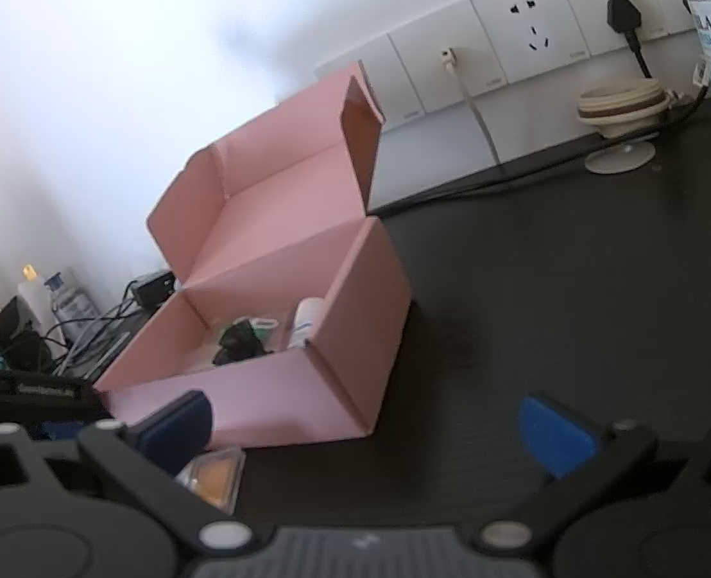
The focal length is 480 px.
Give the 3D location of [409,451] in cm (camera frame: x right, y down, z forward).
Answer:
(2.2, 6.7, 18.8)

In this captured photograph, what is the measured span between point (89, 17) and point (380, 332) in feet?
1.838

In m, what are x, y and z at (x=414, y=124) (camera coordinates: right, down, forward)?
(0.057, -0.160, 0.443)

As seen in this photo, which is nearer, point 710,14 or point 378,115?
point 710,14

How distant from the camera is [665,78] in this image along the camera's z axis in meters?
0.339

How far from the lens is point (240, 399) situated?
210mm

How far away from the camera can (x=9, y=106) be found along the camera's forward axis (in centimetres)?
57.3

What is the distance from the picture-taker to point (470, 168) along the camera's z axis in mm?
447

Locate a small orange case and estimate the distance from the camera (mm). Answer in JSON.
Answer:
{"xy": [215, 478], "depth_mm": 222}

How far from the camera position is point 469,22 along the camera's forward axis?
14.71 inches

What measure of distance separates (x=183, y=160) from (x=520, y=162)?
39.0cm

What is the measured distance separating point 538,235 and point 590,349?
0.117m

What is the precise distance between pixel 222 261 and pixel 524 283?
0.206 m

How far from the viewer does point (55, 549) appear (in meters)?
0.047

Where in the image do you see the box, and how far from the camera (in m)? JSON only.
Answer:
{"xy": [289, 392], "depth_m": 0.198}

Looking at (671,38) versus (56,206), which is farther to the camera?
(56,206)

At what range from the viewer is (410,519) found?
6.23 inches

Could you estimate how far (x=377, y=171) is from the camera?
1.580 feet

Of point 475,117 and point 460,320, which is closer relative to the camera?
point 460,320
